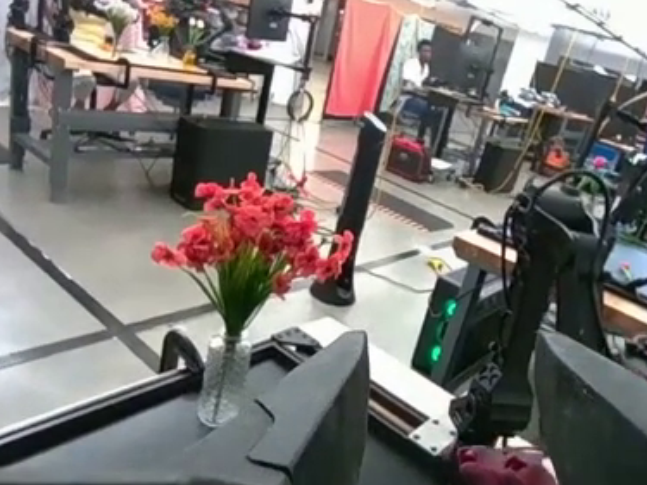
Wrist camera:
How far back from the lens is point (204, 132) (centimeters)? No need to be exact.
367
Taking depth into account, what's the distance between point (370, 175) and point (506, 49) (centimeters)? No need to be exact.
339
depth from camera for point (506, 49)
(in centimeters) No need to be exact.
543
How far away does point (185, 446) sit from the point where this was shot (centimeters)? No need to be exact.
72
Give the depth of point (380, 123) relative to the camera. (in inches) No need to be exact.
112
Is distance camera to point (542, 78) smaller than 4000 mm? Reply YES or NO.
NO
